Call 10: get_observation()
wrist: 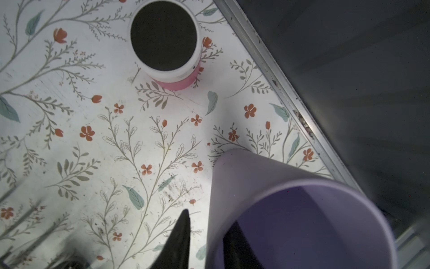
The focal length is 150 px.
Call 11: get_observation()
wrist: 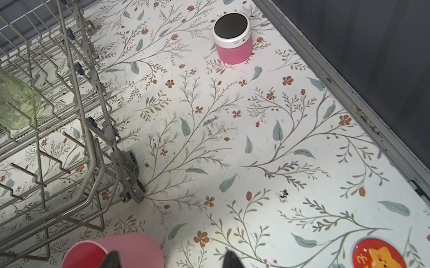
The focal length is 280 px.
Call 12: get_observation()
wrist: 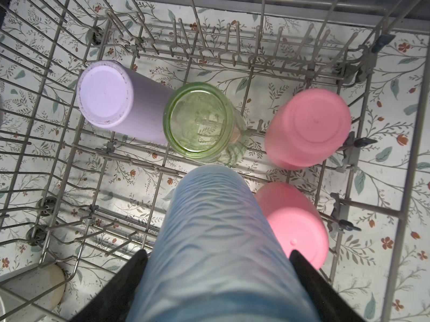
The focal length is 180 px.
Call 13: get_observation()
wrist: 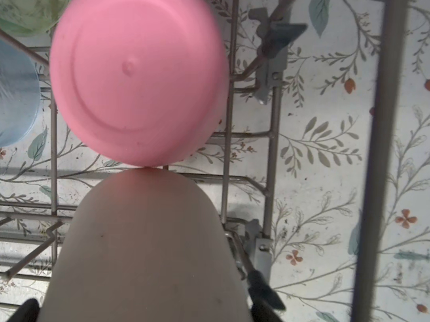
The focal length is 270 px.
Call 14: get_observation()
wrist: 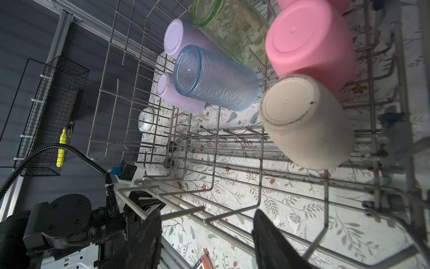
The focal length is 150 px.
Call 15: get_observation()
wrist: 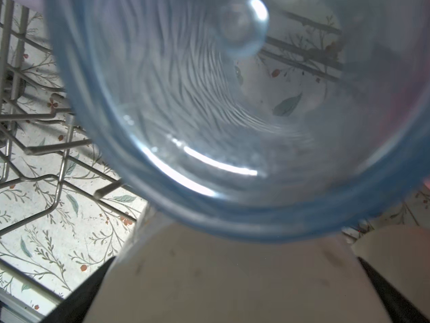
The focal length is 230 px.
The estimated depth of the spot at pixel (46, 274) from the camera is 33 cm.
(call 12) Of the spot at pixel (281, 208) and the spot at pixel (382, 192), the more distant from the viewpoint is the spot at pixel (382, 192).
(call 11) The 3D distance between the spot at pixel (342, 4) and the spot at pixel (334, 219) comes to 26 cm.
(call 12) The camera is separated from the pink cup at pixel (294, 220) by 16 cm.
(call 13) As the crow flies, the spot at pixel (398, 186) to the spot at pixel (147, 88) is 23 cm.
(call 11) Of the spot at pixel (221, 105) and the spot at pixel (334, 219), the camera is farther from the spot at pixel (221, 105).
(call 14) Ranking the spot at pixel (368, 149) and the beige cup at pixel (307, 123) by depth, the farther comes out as the spot at pixel (368, 149).
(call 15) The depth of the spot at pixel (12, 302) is 36 cm.
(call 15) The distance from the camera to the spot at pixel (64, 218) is 30 cm.
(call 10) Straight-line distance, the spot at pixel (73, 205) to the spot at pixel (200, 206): 15 cm.
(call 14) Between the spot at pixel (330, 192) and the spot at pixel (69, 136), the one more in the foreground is the spot at pixel (330, 192).
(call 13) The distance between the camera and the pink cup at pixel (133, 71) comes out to 8 cm.
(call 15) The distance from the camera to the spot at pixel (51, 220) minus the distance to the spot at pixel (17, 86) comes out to 4 cm.
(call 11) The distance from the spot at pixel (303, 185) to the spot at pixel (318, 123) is 9 cm.
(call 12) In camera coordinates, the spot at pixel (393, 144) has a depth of 28 cm.
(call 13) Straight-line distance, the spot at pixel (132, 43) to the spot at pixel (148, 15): 1 cm.
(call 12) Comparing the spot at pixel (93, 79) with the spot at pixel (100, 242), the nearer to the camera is the spot at pixel (93, 79).
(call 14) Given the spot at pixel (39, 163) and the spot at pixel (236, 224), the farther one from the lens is the spot at pixel (39, 163).
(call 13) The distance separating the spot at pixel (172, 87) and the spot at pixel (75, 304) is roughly 7 cm.
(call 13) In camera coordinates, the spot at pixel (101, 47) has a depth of 8 cm.
